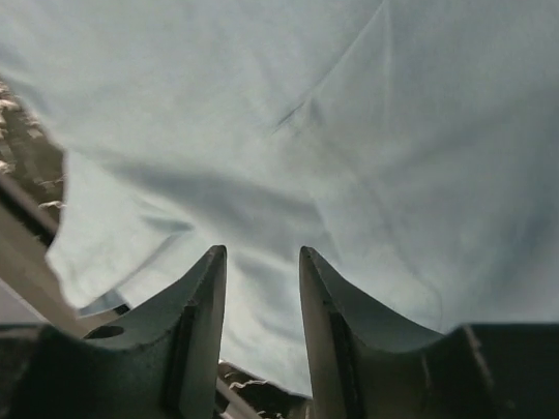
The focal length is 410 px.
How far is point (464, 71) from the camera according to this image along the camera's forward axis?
12.7 cm

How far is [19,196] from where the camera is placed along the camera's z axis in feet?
0.94

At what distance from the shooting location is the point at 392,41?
0.13 metres

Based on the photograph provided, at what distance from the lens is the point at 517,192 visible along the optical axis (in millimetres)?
144

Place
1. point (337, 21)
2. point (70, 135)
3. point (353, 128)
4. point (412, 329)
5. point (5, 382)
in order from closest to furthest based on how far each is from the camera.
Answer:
point (5, 382), point (412, 329), point (337, 21), point (353, 128), point (70, 135)

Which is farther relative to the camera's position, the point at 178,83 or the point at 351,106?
the point at 178,83

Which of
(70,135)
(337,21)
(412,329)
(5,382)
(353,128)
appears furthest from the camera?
(70,135)

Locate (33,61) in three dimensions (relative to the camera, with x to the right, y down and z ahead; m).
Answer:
(-0.122, -0.073, 0.194)

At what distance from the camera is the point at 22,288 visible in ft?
1.25

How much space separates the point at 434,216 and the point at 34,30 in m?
0.20

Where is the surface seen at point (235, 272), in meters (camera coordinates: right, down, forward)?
(-0.022, 0.032, 0.203)

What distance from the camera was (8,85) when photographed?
0.674 ft

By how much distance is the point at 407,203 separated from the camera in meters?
0.16

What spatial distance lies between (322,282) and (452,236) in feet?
0.28

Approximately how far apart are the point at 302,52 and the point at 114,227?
6.49 inches

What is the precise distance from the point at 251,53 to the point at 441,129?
0.07 meters

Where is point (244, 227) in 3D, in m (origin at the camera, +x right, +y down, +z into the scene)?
(-0.016, 0.008, 0.192)

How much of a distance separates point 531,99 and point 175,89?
0.434 ft

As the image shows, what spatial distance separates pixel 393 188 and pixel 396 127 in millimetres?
26

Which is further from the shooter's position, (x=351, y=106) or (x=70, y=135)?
(x=70, y=135)

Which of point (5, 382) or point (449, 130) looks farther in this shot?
point (449, 130)

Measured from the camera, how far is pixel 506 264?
0.537ft

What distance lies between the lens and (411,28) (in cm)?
12.5
